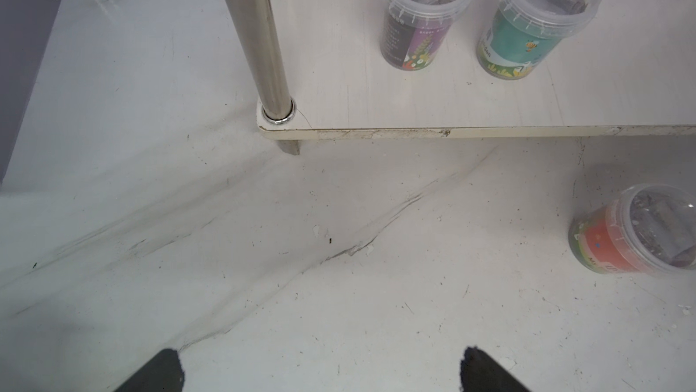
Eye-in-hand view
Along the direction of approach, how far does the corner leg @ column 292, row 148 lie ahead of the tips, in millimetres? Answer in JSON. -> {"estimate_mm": 243}
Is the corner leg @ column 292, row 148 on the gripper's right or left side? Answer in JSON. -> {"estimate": "left"}
